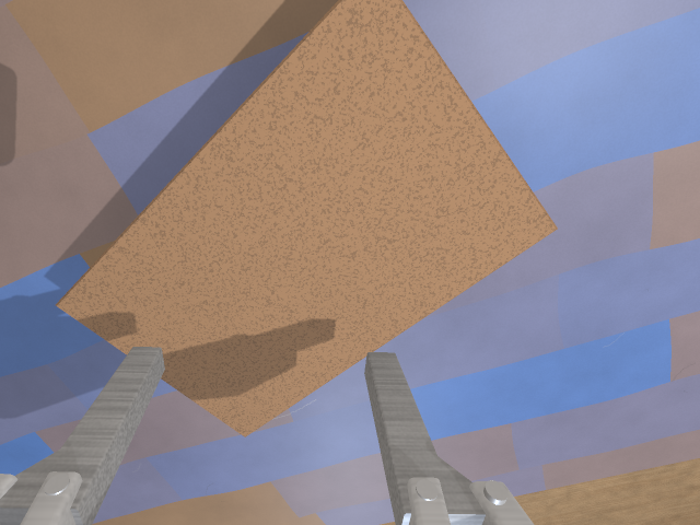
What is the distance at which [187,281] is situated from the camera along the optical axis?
0.144m

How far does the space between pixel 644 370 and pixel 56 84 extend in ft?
1.093

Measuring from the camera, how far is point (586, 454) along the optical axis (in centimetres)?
27.6

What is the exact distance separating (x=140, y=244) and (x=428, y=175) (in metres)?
0.106

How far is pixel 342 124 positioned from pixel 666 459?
31.8 centimetres

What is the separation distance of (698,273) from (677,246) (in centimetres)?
2.3

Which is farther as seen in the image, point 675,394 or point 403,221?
point 675,394

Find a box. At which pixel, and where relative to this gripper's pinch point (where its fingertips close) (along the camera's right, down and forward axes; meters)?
(314,222), offset (0.016, -0.048, 0.011)

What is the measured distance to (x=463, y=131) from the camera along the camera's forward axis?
128 millimetres

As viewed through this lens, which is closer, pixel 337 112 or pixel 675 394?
pixel 337 112

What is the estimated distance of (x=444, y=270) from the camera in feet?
0.497

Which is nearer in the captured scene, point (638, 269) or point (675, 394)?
point (638, 269)

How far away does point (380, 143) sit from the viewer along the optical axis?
0.127m

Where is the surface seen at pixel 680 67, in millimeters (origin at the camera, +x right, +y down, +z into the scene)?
(129, -77, 168)

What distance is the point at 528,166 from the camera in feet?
0.592

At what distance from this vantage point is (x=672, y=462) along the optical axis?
0.285 meters

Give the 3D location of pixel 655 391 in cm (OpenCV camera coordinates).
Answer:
(18.0, 7.6, 25.2)

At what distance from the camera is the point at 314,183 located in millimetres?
131
